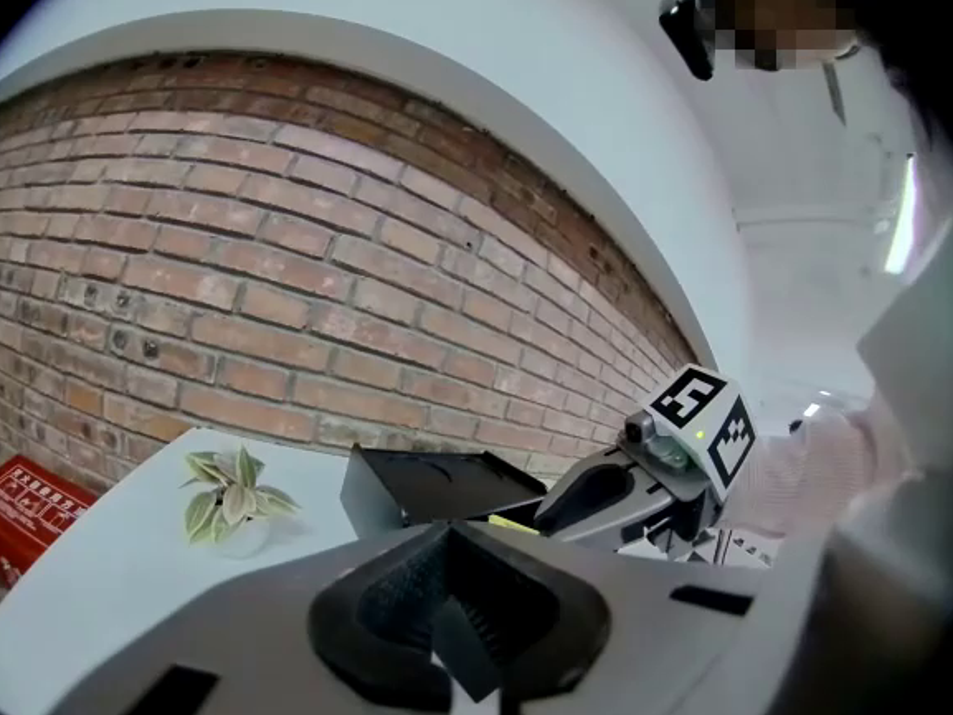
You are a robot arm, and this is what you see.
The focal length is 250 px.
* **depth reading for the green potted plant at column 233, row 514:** 130mm
